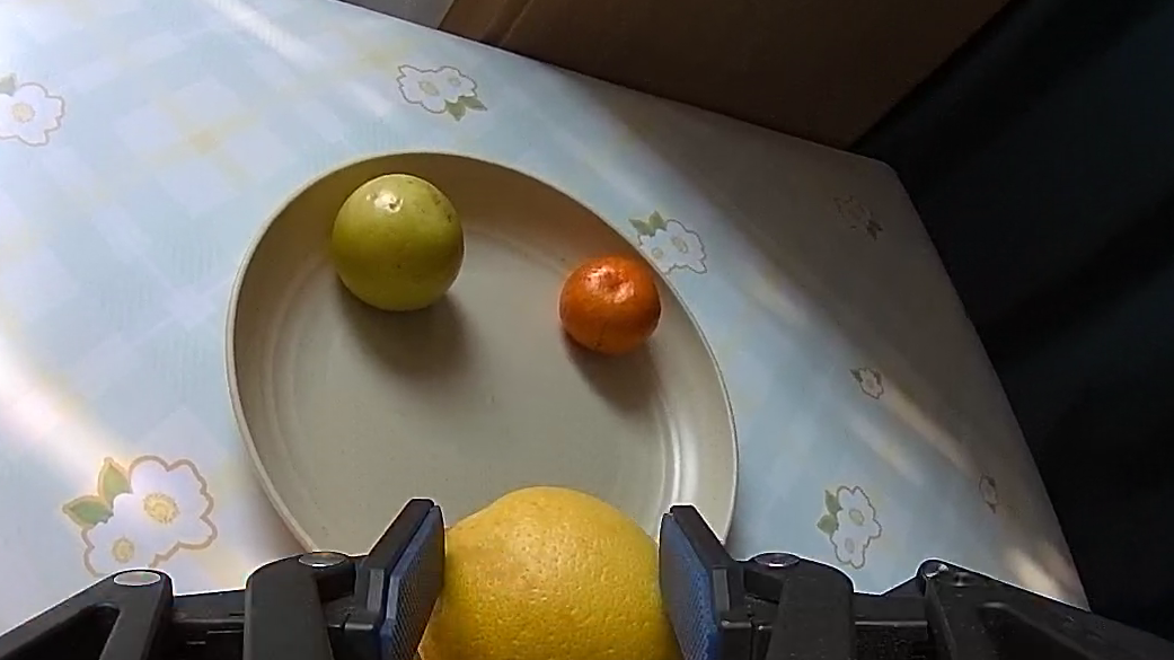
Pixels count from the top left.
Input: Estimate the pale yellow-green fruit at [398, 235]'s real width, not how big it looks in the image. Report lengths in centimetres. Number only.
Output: 4.6
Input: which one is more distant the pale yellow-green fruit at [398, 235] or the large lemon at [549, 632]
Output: pale yellow-green fruit
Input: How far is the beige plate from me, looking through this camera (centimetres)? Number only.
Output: 29.7
